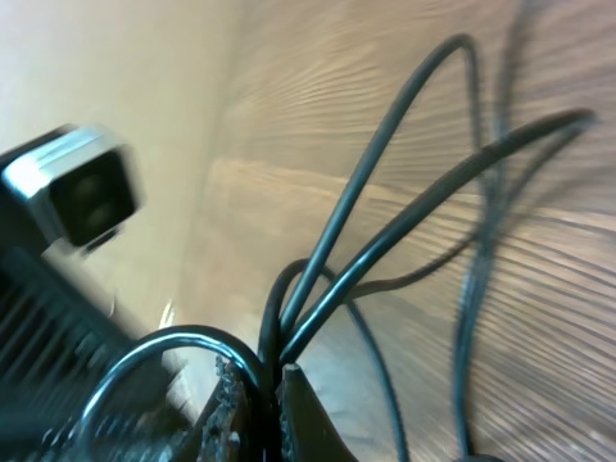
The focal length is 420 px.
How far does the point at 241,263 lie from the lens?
53.7cm

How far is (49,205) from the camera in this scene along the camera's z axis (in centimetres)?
16.1

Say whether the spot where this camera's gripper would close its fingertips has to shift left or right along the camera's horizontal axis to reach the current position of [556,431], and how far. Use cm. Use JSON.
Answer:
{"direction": "right", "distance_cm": 11.2}

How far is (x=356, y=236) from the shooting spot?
0.333 meters

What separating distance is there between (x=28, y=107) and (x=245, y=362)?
2.465 feet

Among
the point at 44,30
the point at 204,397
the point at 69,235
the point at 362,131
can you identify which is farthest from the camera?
the point at 44,30

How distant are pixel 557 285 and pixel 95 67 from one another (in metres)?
0.744

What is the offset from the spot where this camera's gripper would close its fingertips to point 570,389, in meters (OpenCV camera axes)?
(0.117, 0.032, 0.088)

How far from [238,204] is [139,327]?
370 millimetres

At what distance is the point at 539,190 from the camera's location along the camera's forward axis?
0.212 m

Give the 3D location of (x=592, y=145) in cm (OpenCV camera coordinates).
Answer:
(12.7, -3.8, 19.5)

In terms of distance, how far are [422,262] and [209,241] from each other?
47.5cm

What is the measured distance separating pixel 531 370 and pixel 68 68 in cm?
76.3

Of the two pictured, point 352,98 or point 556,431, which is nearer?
point 556,431

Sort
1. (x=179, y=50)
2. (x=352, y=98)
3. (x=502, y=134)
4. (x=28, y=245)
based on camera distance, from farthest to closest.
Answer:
(x=179, y=50)
(x=352, y=98)
(x=502, y=134)
(x=28, y=245)

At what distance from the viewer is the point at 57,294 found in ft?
0.389

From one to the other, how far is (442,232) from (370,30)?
0.219 meters

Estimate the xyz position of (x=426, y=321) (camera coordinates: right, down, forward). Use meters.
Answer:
(0.071, 0.054, 0.256)

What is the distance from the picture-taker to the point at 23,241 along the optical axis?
120mm

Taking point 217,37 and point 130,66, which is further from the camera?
point 217,37

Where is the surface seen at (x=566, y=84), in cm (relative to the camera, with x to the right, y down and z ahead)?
(12.5, -7.1, 21.0)

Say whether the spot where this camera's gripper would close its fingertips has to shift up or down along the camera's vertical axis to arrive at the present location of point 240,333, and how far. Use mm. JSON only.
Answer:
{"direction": "down", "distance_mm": 88}

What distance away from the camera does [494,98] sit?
0.245 m

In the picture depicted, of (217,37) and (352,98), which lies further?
(217,37)

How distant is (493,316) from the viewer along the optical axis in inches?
8.64

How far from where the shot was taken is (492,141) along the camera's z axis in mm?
241

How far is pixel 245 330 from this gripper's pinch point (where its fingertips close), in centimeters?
39.9
